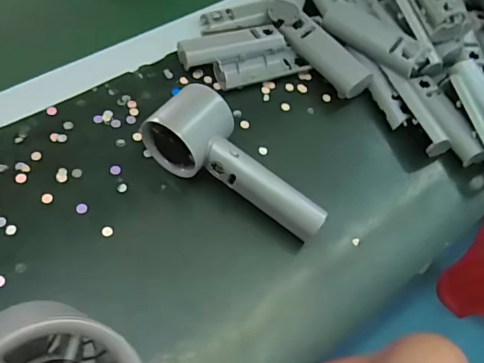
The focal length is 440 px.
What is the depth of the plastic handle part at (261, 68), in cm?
42.6
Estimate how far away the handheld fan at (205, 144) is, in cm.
34.4
